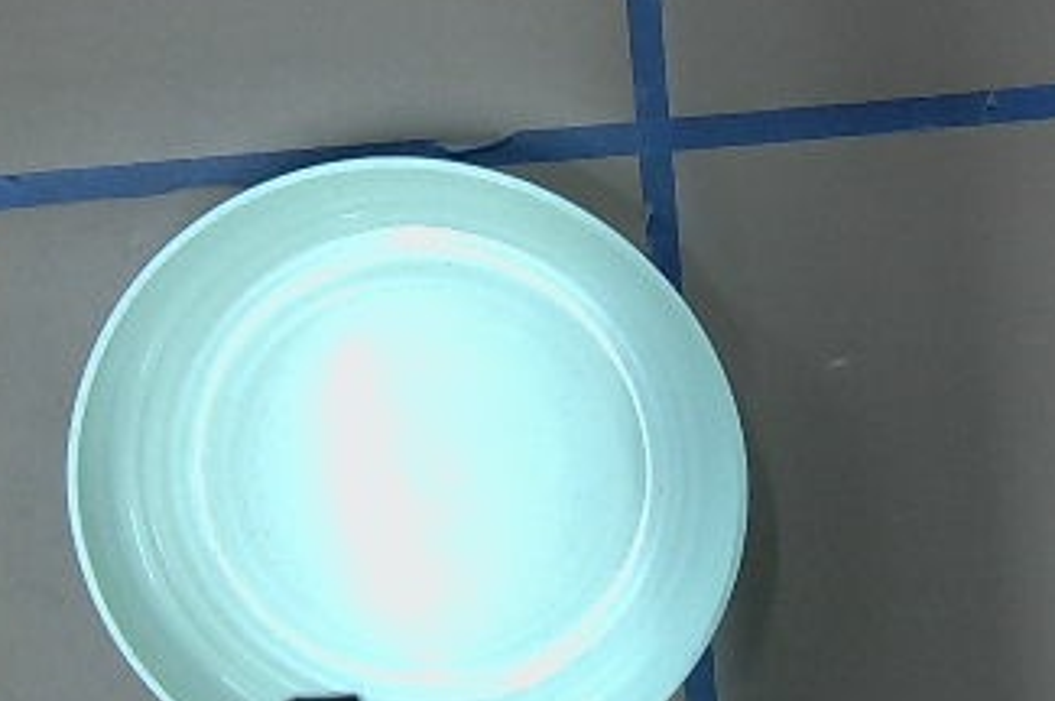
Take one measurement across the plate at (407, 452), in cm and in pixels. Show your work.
Physical size ≈ 19.9 cm
Edge pixels: (83, 376), (730, 578)
Size in pixels = √((730 - 83)² + (578 - 376)²) = 678 px
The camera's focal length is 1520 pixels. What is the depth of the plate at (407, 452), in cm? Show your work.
Distance from the camera = focal length · physical size / size in pixels = 1520 · 19.9 / 678 = 44.6 cm
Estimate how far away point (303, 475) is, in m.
0.464
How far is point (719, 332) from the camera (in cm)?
46.4
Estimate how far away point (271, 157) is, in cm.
44.8
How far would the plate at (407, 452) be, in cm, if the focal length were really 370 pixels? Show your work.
Distance from the camera = focal length · physical size / size in pixels = 370 · 19.9 / 678 = 10.9 cm
